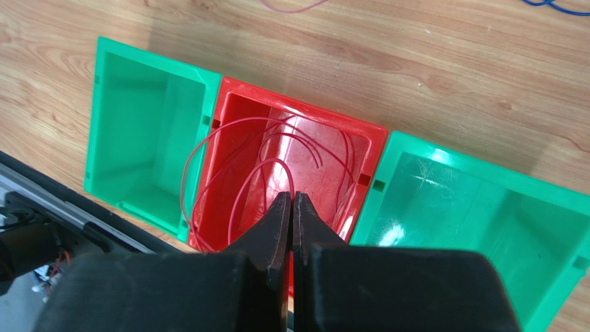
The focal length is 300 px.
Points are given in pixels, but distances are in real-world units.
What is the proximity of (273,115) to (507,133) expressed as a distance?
19.2 centimetres

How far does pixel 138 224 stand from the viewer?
0.37m

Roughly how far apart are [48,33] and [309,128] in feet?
1.17

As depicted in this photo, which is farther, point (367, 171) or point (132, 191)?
point (132, 191)

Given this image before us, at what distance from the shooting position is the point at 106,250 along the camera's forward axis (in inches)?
15.56

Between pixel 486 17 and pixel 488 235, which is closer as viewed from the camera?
pixel 486 17

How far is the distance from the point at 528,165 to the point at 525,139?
20 millimetres

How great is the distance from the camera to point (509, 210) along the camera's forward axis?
9.12 inches

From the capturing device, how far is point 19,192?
1.437 feet

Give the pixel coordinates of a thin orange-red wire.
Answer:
[265,162]

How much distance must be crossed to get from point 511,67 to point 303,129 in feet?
0.55

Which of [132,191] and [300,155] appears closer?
[300,155]

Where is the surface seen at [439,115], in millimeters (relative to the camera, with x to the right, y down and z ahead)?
(120, -40, 239)

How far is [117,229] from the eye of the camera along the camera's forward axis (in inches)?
15.43

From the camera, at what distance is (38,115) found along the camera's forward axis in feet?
1.31

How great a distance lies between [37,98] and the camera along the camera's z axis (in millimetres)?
394

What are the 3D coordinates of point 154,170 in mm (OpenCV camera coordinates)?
(-159, 6, 345)

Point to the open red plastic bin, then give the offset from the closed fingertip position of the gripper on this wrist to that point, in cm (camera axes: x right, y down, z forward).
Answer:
[305, 107], offset (1.0, -5.4, 4.5)

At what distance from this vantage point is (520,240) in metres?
0.21
